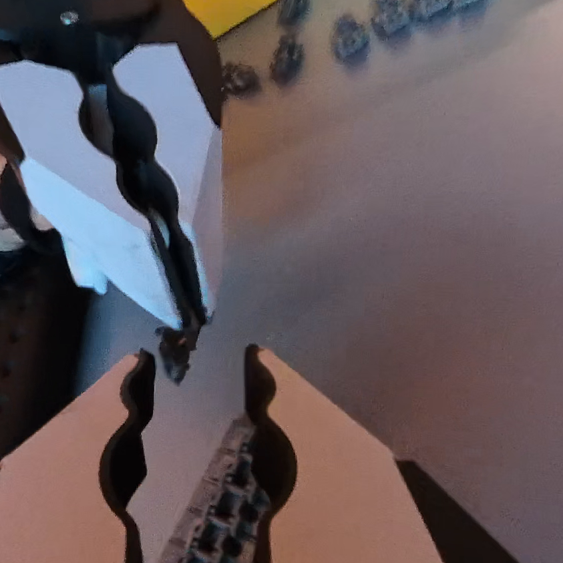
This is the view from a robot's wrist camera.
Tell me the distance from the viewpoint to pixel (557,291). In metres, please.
Approximately 0.179 metres.

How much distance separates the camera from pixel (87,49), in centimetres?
It's 19.6 centimetres away.

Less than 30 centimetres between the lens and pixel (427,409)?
Yes

